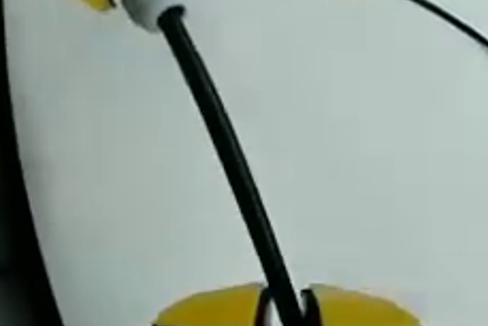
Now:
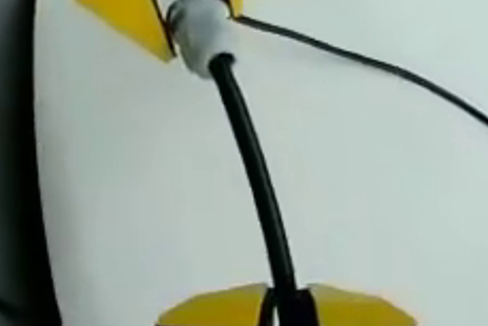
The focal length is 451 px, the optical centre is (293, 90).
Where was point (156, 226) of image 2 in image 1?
[137, 170]
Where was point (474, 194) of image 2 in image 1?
[466, 121]
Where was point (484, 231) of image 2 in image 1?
[480, 158]
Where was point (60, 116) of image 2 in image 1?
[33, 67]
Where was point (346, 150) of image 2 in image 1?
[330, 79]
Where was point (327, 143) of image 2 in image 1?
[310, 73]
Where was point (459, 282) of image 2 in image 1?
[456, 211]
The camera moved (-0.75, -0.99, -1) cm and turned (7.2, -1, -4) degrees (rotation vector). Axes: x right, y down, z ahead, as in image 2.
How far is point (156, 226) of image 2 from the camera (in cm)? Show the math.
In image 1: (137, 170)
Lens distortion: too large to triangulate
Depth ≈ 23.0 cm
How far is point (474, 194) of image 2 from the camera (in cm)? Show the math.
In image 1: (466, 121)
Lens distortion: too large to triangulate
Depth ≈ 35.3 cm
